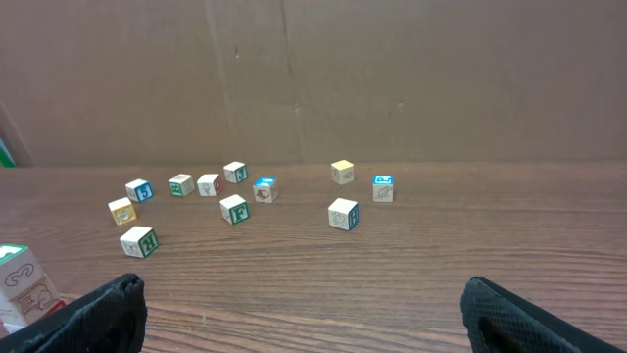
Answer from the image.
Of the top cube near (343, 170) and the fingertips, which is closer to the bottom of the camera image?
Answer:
the fingertips
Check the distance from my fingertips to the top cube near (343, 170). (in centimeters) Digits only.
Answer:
44.3
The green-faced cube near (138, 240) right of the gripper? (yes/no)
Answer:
no
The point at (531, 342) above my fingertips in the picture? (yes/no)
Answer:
no
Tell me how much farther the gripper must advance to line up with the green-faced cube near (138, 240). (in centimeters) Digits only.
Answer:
26.1
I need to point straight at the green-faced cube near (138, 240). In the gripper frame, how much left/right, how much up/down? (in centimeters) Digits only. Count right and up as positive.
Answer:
-22.3, -17.4
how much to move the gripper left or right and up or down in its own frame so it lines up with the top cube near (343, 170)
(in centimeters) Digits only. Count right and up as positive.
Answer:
5.2, -14.2
